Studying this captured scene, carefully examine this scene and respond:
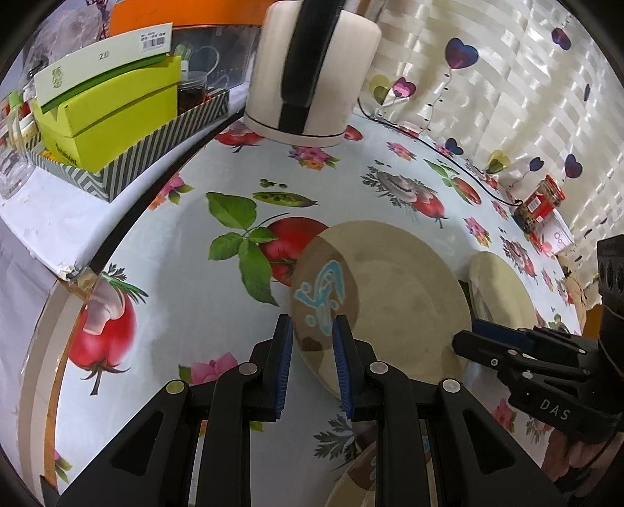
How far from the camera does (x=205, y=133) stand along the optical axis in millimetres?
264

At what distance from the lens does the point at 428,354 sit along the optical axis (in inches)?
5.88

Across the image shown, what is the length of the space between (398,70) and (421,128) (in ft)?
0.485

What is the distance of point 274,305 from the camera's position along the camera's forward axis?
15.3 cm

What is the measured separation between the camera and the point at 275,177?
22.0 centimetres

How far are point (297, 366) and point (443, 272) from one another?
141 mm

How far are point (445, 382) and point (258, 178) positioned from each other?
0.213 metres

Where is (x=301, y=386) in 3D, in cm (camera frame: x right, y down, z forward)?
(-0.5, 7.3, 12.8)

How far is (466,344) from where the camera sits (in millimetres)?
134

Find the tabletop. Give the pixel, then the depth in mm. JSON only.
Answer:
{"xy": [187, 273], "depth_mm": 148}

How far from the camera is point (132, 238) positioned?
0.480 ft

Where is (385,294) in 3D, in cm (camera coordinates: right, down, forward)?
(5.5, 2.4, 17.0)

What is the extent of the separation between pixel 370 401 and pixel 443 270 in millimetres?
156

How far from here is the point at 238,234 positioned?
0.572ft

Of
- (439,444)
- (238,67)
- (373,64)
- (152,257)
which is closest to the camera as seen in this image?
(439,444)

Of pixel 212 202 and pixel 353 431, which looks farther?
pixel 212 202

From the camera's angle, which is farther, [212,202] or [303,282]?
[212,202]

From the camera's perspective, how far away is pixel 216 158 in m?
0.217
